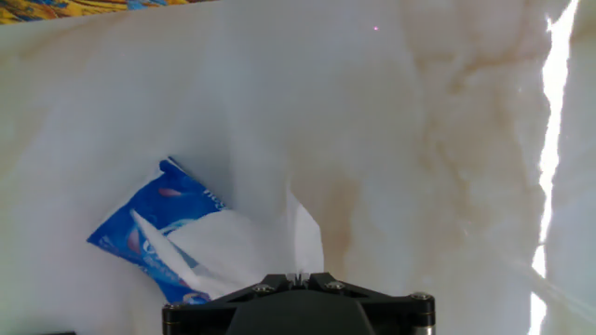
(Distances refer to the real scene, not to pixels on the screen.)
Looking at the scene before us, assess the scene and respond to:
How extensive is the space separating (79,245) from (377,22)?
372mm

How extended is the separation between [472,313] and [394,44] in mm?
333

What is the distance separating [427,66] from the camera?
441mm

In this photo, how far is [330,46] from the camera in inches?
16.61

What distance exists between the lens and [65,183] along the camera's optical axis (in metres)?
0.407

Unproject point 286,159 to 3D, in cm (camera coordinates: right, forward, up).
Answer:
(-1.6, 43.8, 1.5)

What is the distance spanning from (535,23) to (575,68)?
72 millimetres

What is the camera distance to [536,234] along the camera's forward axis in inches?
19.92

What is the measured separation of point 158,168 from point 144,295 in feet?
0.473

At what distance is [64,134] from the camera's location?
0.399 m

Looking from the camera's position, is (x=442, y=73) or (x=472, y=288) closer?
(x=442, y=73)

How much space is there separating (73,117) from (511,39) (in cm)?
45.1

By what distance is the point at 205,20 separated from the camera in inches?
15.71

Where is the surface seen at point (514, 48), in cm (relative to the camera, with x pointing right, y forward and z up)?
(22.8, 45.2, 13.3)

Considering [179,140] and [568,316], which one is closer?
[179,140]

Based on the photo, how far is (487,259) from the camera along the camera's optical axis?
50.2 centimetres

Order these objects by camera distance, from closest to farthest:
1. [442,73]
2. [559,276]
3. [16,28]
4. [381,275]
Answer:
[16,28]
[442,73]
[381,275]
[559,276]

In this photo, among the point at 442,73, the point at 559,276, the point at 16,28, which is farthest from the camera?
the point at 559,276

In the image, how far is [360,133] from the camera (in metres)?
0.445

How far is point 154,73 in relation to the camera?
1.317ft

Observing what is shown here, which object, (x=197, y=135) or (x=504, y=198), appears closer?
(x=197, y=135)

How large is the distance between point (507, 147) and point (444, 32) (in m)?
0.149

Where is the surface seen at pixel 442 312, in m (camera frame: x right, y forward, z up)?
(0.169, 0.506, -0.166)
